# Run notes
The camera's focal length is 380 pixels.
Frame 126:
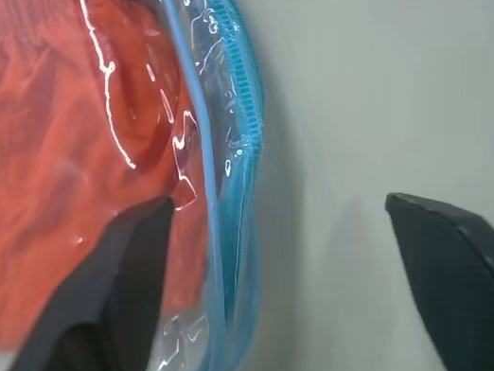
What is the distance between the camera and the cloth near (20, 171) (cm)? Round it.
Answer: Around 15 cm.
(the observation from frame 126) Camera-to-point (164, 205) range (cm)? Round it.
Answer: Around 9 cm.
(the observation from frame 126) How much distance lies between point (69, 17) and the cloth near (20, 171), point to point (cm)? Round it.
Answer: Around 7 cm.
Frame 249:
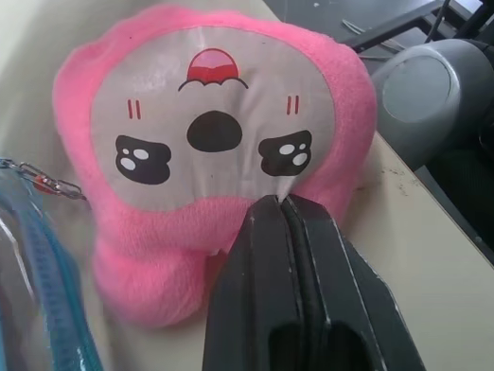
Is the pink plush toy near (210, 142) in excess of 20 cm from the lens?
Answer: No.
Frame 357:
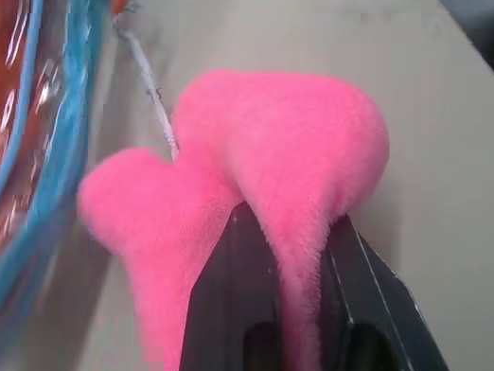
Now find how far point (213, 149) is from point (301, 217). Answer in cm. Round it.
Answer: Around 4 cm.
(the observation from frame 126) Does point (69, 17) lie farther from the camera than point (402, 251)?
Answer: Yes.
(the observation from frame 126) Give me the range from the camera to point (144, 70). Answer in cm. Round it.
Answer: Around 14 cm.
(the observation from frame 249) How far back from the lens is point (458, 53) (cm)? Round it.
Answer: Around 29 cm.
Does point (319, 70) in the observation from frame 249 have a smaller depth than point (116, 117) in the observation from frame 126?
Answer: Yes.
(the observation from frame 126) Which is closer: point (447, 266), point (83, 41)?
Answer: Point (447, 266).
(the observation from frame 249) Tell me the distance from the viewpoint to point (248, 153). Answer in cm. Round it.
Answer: Around 10 cm.
